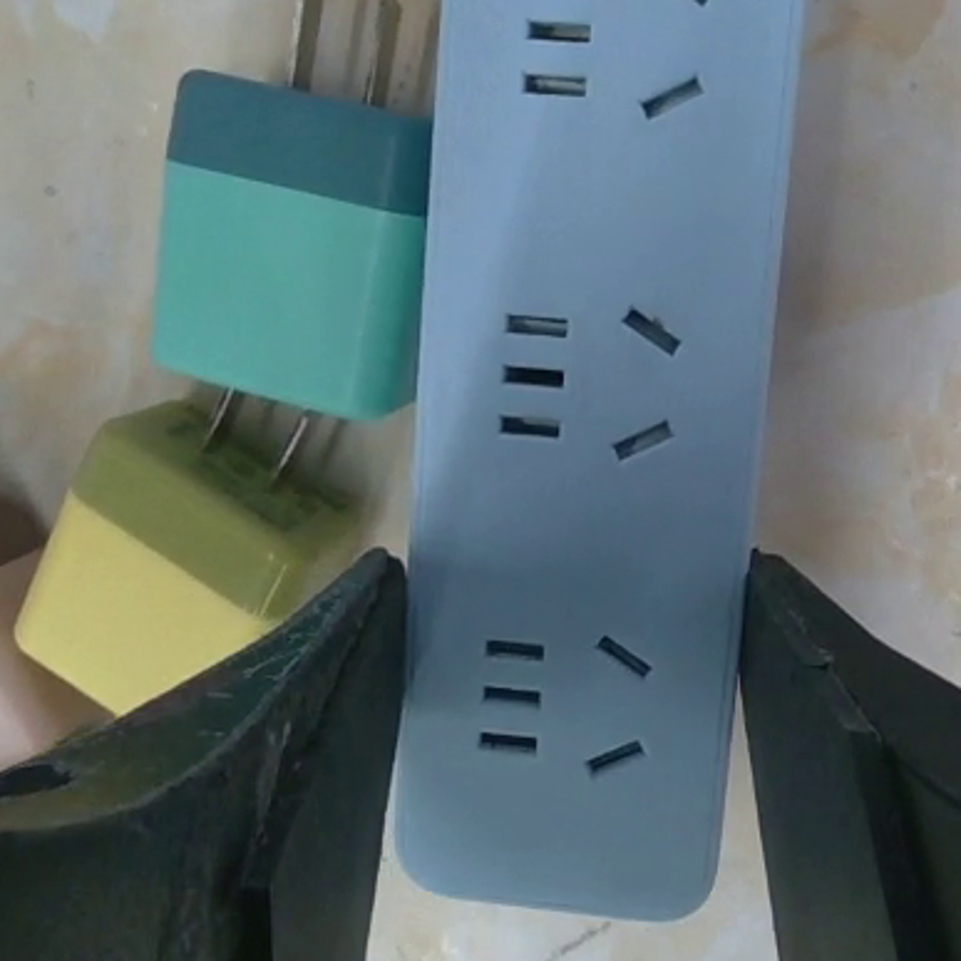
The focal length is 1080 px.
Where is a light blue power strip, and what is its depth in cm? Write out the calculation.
Location: (589, 368)
Edges: (421, 347), (768, 373)
Size in pixels = sqrt((768 - 421)**2 + (373 - 347)**2) = 348 px
Real size ~ 4.1 cm
Distance = focal length * real size / size in pixels = 1080 * 4.1 / 348 = 12.7 cm
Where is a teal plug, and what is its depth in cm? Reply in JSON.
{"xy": [301, 242], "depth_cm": 15.5}
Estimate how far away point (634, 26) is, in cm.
12.2
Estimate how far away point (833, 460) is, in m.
0.173
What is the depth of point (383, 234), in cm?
15.2
